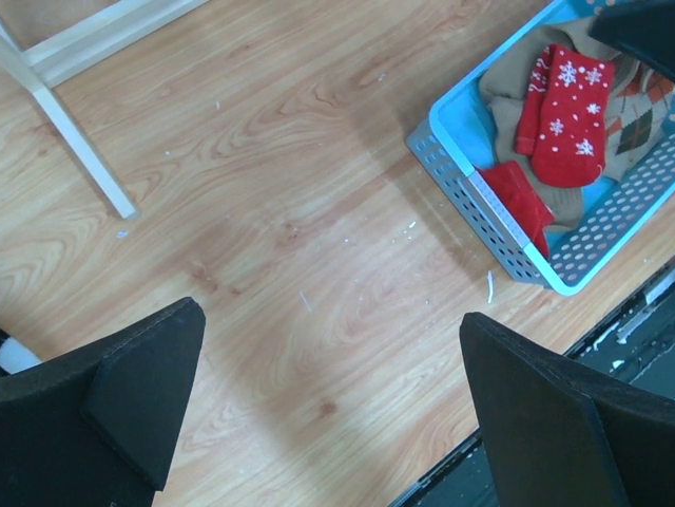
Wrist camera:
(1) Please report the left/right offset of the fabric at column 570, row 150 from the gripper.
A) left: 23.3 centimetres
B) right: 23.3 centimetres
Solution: B)
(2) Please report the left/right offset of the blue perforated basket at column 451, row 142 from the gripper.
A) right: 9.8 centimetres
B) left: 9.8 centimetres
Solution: A)
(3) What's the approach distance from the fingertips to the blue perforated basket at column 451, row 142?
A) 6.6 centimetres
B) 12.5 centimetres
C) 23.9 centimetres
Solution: C)
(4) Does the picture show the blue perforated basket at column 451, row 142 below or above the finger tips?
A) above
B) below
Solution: A)
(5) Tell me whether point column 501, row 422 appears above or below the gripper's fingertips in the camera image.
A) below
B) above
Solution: A)
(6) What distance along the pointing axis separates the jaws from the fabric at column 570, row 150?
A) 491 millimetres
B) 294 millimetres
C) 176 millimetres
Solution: B)
